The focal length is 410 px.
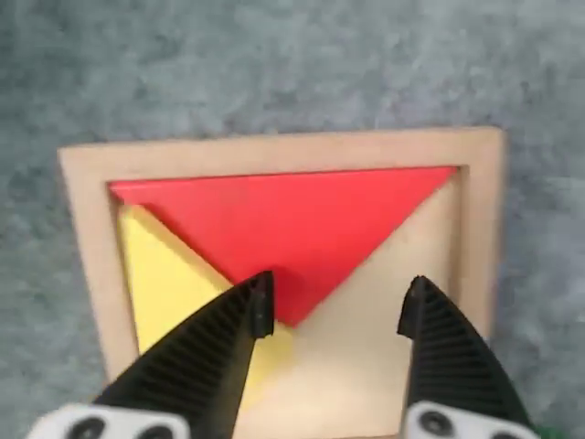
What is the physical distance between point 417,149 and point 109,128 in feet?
0.291

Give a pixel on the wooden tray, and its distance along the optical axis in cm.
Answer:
(274, 151), 11.7 cm

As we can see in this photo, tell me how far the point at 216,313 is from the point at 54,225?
2.40 inches

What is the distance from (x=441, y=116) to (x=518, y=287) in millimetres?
66

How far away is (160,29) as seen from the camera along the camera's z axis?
0.113 m

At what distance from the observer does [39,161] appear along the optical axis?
0.120 meters

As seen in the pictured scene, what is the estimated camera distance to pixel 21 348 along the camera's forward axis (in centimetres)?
13.6

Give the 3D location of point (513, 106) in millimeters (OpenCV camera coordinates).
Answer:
(63, -34, 124)

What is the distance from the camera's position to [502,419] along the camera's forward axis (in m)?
0.076

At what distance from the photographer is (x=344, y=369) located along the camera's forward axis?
14.6 centimetres

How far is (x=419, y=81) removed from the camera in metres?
0.120

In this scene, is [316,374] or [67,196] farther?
[316,374]

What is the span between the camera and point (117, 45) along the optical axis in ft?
0.373

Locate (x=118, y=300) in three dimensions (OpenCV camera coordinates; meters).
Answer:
(-0.056, 0.025, 0.126)

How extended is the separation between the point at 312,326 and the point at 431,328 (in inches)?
1.91

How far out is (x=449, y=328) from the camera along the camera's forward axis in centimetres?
10.2
